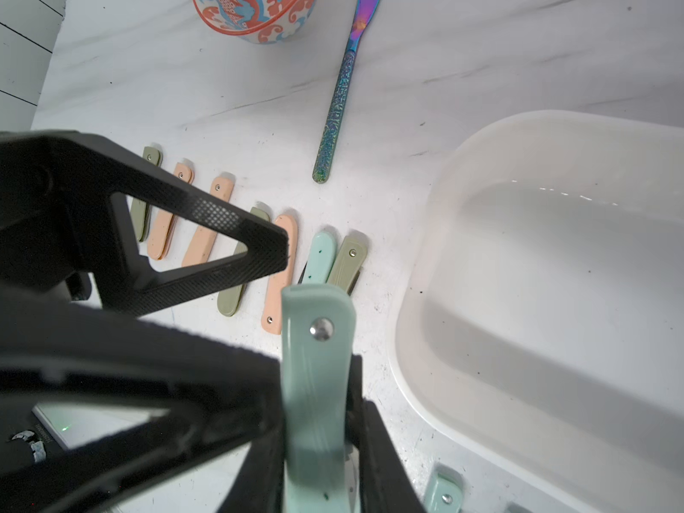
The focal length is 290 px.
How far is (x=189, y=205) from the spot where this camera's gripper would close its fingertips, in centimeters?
8.3

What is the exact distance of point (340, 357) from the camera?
0.087 meters

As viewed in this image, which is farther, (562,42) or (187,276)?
(562,42)

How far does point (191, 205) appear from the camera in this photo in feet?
0.324

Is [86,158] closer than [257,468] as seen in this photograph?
No

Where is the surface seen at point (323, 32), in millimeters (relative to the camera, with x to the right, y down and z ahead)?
(-17, -191, 262)

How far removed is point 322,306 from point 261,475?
1.61 inches

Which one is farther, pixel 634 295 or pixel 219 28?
pixel 219 28

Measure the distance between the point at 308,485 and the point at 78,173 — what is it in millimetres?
120

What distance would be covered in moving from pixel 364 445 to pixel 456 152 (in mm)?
145

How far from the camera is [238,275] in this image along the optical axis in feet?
0.375

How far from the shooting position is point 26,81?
386mm

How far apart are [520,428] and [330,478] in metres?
0.174

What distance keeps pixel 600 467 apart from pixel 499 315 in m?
0.098

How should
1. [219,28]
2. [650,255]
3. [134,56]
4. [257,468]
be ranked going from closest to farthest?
[257,468] → [650,255] → [219,28] → [134,56]

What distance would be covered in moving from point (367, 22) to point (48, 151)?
252 mm

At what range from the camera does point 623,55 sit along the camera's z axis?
20.2 centimetres

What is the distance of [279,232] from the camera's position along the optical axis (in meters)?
0.109

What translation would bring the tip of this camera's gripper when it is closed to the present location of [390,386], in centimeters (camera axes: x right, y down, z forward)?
(4.4, 4.5, 13.6)

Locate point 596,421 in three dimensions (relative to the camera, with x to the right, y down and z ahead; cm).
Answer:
(16.0, 9.8, 19.4)

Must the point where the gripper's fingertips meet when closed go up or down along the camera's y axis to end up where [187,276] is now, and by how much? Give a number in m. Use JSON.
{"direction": "up", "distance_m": 0.043}

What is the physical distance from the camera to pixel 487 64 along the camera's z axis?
0.224 m

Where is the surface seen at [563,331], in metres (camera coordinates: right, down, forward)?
(0.146, 0.046, 0.201)

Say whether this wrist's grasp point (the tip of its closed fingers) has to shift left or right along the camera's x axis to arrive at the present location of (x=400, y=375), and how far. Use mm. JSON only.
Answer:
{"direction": "right", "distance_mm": 39}

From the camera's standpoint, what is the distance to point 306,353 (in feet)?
0.282

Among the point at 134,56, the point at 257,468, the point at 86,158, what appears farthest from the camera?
the point at 134,56

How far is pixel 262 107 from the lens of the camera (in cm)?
27.6
